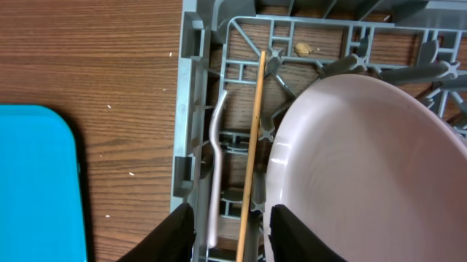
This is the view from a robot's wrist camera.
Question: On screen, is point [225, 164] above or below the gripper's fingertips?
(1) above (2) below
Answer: 1

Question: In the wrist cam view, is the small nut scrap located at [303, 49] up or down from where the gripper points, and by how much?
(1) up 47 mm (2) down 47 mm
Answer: 1

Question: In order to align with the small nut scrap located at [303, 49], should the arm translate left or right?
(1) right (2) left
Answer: 1

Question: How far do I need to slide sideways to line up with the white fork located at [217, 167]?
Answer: left 14 mm

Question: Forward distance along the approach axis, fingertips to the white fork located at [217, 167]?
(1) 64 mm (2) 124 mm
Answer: 2

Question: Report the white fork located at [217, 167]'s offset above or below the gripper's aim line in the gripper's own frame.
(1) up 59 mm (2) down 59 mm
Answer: 2

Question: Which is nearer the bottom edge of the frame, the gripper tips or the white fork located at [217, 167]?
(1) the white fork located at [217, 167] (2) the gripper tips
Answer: 2

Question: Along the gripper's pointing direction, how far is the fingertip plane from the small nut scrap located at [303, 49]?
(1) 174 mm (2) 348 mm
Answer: 1

